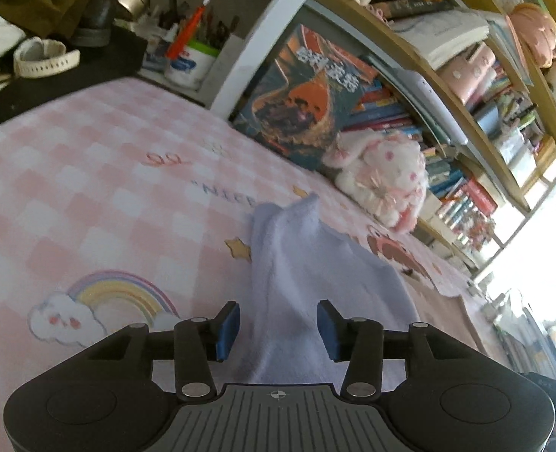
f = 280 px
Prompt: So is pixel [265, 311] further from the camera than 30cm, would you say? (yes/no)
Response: No.

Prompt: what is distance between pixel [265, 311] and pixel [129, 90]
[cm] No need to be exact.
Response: Measured point to point, pixel [265, 311] and pixel [129, 90] are 39cm apart.

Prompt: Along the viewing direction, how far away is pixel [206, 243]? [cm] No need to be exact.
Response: Pixel [206, 243] sits 21cm from the camera.

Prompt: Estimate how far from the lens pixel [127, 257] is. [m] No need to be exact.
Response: The camera is separated from pixel [127, 257] by 0.16m.

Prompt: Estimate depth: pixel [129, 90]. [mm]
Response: The estimated depth of pixel [129, 90] from the camera is 357mm.

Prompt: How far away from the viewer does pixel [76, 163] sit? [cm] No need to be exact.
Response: From the lens, pixel [76, 163] is about 18cm away.

